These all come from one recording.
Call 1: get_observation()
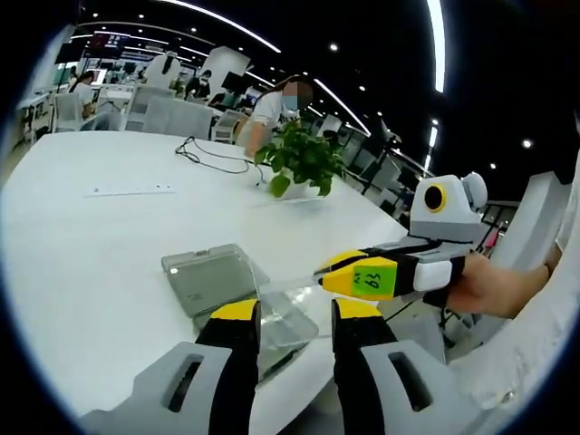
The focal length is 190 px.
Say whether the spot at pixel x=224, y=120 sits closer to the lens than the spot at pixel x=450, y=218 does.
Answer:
no
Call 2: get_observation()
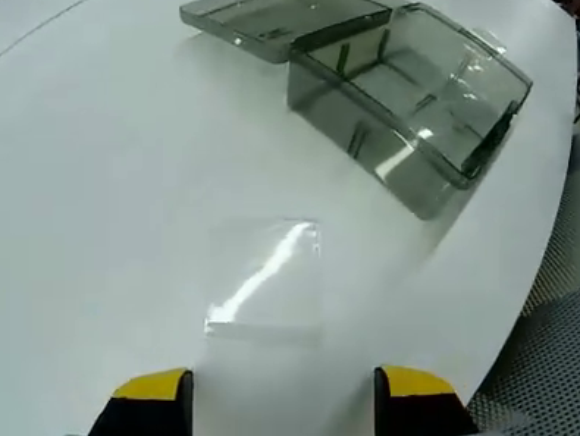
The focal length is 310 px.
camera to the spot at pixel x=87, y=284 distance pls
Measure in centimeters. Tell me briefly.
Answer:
12.7 centimeters, roughly.
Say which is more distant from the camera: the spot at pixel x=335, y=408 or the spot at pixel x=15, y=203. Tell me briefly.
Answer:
The spot at pixel x=15, y=203, I'd say.
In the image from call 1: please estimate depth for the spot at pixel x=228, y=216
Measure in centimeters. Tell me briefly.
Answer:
Somewhere near 49.7 centimeters.
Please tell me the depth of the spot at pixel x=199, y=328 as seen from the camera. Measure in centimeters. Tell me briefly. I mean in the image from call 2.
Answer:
That's 12.5 centimeters.
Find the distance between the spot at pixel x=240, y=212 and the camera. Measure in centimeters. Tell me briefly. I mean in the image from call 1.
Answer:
The camera is 53.6 centimeters from the spot at pixel x=240, y=212.
